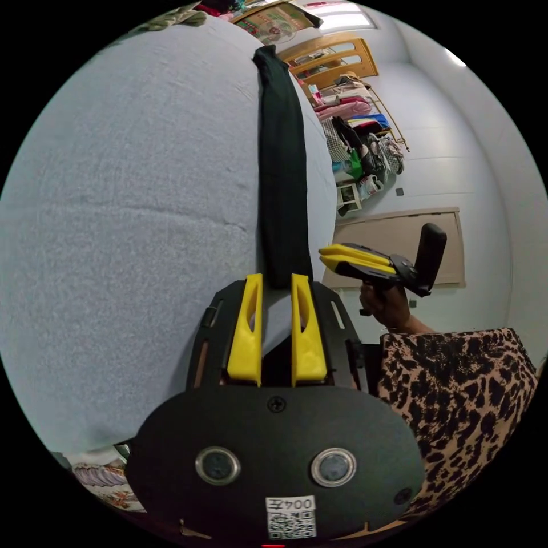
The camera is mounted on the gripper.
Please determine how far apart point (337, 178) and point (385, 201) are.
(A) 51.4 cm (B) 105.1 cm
B
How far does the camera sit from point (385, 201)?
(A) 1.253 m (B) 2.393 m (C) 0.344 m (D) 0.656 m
B
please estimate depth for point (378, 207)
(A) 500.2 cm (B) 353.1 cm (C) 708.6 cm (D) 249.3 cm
D
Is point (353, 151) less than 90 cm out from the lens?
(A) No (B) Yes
A
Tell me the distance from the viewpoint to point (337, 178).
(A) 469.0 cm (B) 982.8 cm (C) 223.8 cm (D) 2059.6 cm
C
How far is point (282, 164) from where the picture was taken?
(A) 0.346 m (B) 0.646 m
A
